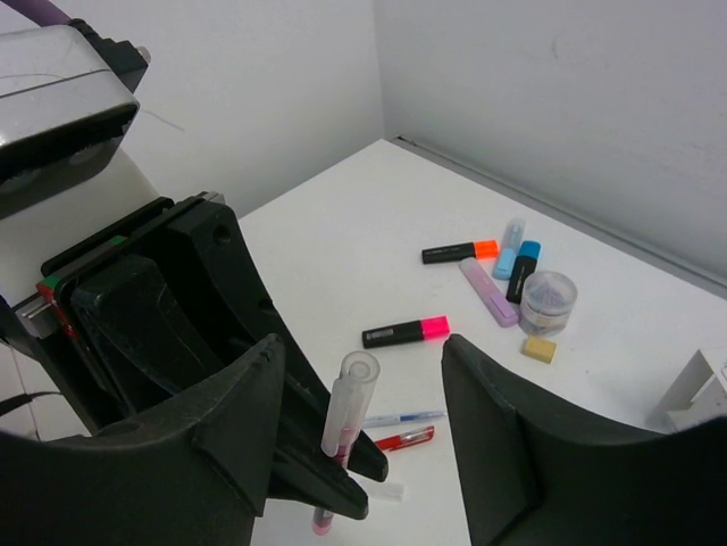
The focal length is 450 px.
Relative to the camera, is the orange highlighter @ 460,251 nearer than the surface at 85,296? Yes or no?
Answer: no
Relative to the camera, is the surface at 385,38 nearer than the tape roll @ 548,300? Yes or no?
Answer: no
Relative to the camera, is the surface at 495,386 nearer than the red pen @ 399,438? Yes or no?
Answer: yes
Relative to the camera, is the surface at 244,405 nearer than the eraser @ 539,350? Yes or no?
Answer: yes
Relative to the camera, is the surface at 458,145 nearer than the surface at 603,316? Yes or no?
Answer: no
